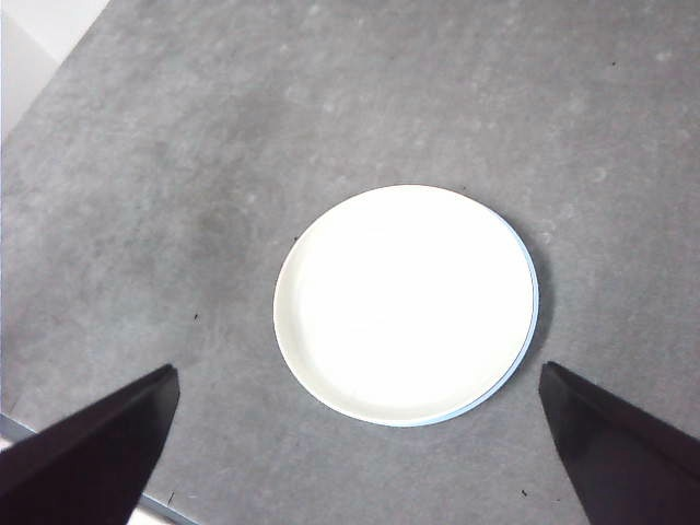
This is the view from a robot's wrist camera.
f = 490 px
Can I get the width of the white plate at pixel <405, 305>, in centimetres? 21.3 centimetres
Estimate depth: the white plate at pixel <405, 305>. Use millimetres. 409 millimetres
